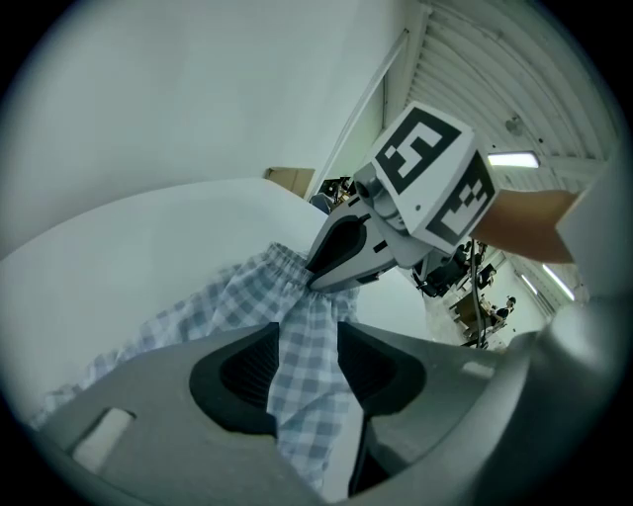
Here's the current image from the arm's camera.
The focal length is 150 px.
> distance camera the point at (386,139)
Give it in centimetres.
9.3 centimetres
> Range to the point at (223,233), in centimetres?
20.8 centimetres
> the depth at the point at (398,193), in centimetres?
8.0 centimetres
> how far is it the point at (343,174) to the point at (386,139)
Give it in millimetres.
3340 millimetres
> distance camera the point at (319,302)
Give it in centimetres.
17.2 centimetres
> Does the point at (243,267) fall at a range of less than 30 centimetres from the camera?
yes
